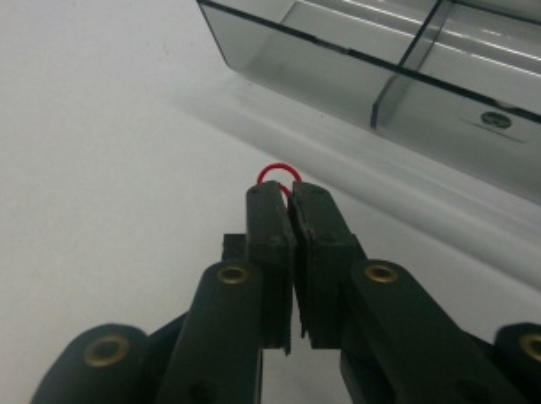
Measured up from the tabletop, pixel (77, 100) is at 0.0 cm.
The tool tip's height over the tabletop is 2.1 cm.
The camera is 12.8 cm above the tabletop.
